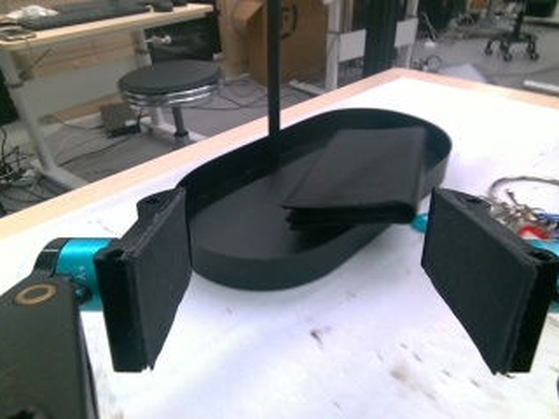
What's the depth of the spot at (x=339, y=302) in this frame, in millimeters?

250 mm

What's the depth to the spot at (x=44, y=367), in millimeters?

50 mm

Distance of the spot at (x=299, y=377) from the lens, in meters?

0.207 m

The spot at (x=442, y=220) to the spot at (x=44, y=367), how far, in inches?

3.7 in

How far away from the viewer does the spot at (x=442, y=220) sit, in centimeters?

10.3 cm

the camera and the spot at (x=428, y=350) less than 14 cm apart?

no

